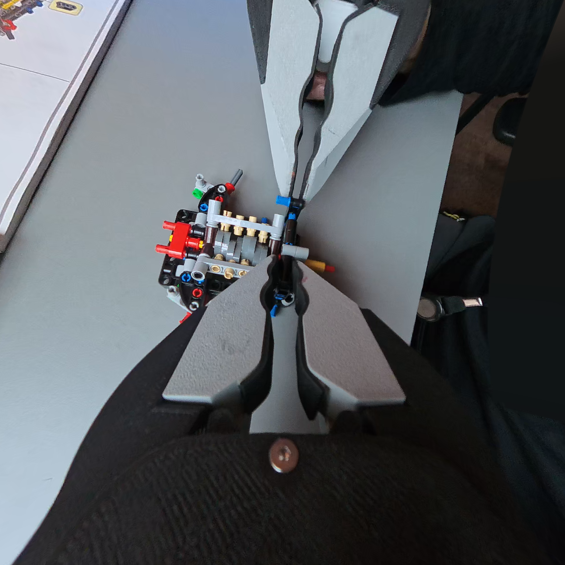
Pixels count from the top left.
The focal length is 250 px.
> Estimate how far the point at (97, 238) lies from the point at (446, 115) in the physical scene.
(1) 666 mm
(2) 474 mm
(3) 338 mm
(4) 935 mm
3
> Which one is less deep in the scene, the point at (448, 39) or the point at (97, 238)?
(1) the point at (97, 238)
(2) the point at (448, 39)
1
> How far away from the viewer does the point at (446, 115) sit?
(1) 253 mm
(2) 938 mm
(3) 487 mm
1
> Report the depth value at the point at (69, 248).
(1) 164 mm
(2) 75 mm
1
